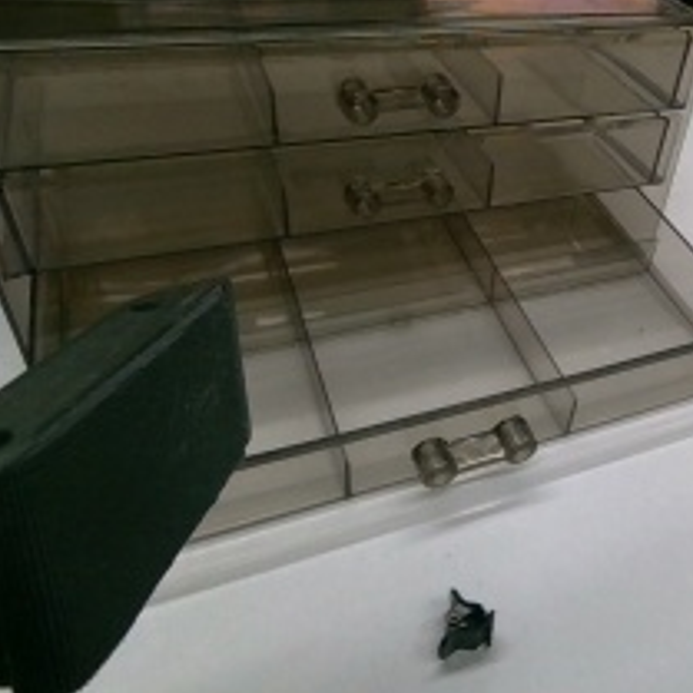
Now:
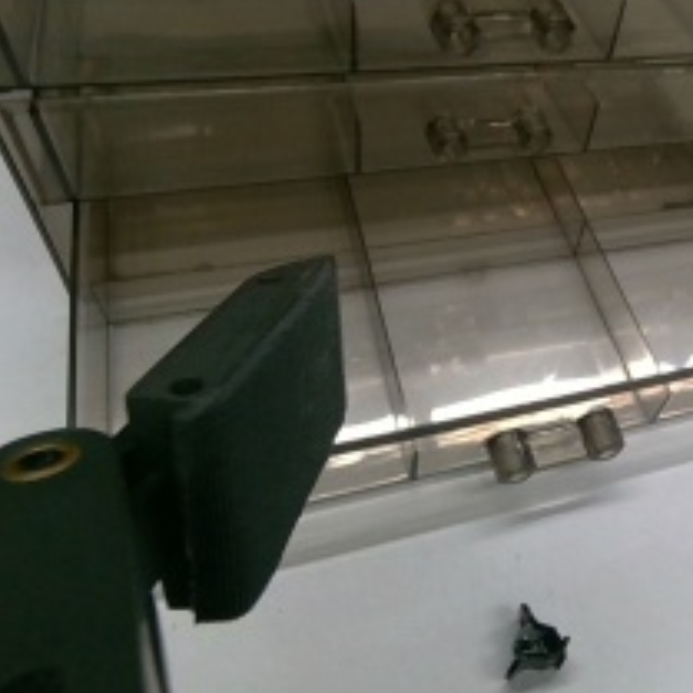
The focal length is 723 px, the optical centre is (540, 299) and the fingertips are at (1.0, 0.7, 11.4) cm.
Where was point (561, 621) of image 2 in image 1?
[488, 600]
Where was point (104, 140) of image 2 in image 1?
[59, 215]
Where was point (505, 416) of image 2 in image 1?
[421, 422]
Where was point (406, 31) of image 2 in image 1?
[319, 109]
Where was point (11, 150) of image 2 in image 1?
out of view
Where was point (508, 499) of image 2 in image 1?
[438, 506]
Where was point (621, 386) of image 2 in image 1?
[529, 389]
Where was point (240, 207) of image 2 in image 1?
[184, 282]
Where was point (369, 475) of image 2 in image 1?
[306, 496]
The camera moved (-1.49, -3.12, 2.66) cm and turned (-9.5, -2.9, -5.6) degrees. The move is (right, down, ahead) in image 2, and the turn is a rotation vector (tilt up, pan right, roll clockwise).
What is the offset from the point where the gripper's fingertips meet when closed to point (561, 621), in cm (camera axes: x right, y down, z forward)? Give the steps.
Match in image 1: (488, 600)
Lens distortion: small
Corrected for the turn = (488, 600) rotated by (9.5, 2.9, 5.6) degrees = (505, 462)
Disparity in y = 462 - 621 = -159 px
Pixels from centre = 462 - 299 = 163 px
Depth = (focal length × move down - pixels from centre × move ahead) / disparity = (723 × (-3.12) - 163 × 2.66) / (-159) = (-2255.76 - 433.58) / (-159) = -2689.34 / (-159) = 16.9 cm
Right of the camera = (x - centre x) × depth / focal length = (561 - 540) × 16.9 / 723 = 0.5 cm
Down from the camera = (y - centre y) × depth / focal length = (621 - 299) × 16.9 / 723 = 7.5 cm
From the fingertips = (right, down, depth) - fingertips = (0.5, 7.5, 16.9) - (1.0, 0.7, 11.4) = (-0.5, 6.8, 5.5) cm
Is that point where the fingertips would close? no
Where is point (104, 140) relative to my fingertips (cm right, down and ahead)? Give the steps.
Match in image 1: (59, 215)
Lens distortion: small
Corrected for the turn = (59, 215) rotated by (9.5, 2.9, 5.6) degrees = (109, 49)
Disparity in y = 49 - 140 = -91 px
Pixels from centre = 49 - 299 = -250 px
Depth = (focal length × move down - pixels from centre × move ahead) / disparity = (723 × (-3.12) - (-250) × 2.66) / (-91) = (-2255.76 - (-665)) / (-91) = -1590.76 / (-91) = 17.5 cm
Right of the camera = (x - centre x) × depth / focal length = (104 - 540) × 17.5 / 723 = -10.6 cm
Down from the camera = (y - centre y) × depth / focal length = (140 - 299) × 17.5 / 723 = -3.8 cm
From the fingertips = (right, down, depth) - fingertips = (-10.6, -3.8, 17.5) - (1.0, 0.7, 11.4) = (-11.6, -4.5, 6.1) cm
Is that point where the fingertips would close? no
